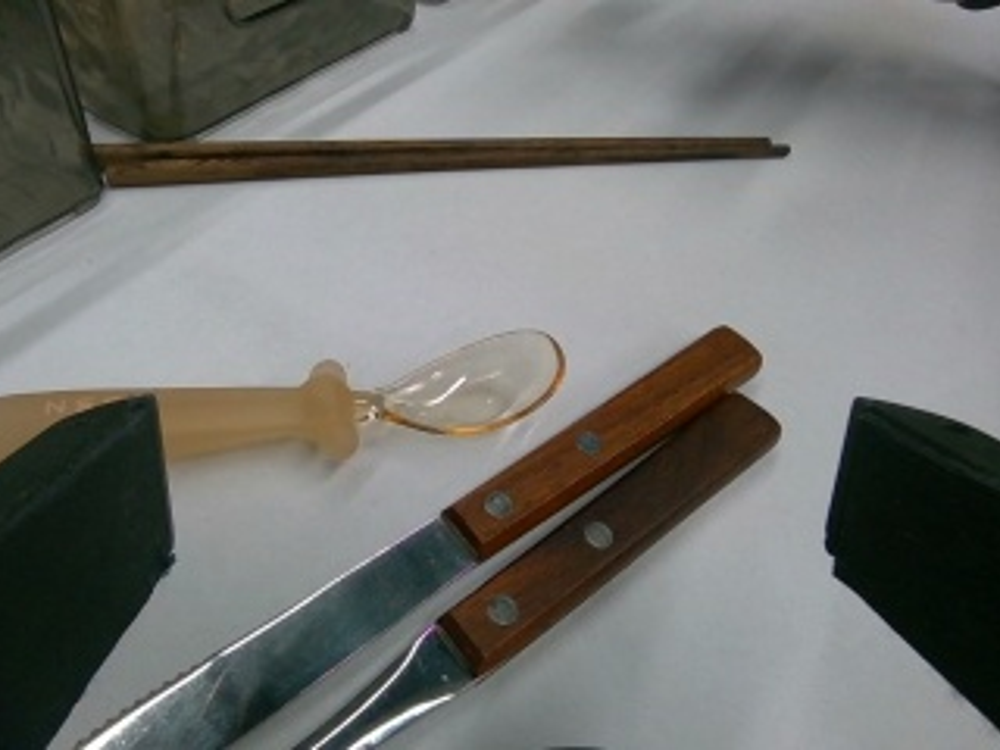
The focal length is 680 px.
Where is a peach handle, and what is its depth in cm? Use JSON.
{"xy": [220, 420], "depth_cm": 14.6}
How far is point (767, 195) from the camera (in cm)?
25.4
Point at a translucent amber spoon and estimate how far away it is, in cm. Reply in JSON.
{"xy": [479, 385], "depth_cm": 17.4}
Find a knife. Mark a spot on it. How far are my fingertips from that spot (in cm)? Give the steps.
Where the fingertips would meet: at (495, 420), depth ~ 11.4 cm
Knife: at (545, 585), depth ~ 13.2 cm
Ahead = object depth - fingertip depth = 13.2 - 11.4 = 1.8 cm
Right of the fingertips ~ 1.1 cm
Down from the fingertips ~ 3.4 cm
Total distance = sqrt(ahead**2 + right**2 + down**2) = sqrt(1.8**2 + 1.1**2 + 3.4**2) = 4.0 cm
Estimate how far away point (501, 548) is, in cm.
14.0
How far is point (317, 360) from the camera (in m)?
0.176
